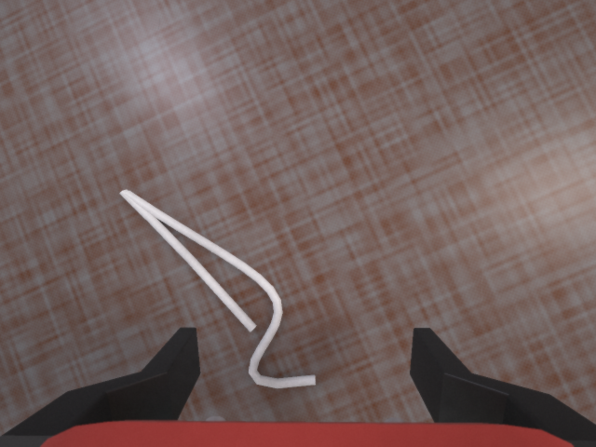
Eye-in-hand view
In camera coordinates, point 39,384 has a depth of 15.4 centimetres.
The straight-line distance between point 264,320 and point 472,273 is 10.8 centimetres.
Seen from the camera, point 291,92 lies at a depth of 15.0 centimetres.
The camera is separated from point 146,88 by 15.6 centimetres.
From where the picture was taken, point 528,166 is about 14.0 centimetres away.
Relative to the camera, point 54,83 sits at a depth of 16.0 centimetres.
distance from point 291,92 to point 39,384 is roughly 20.9 centimetres
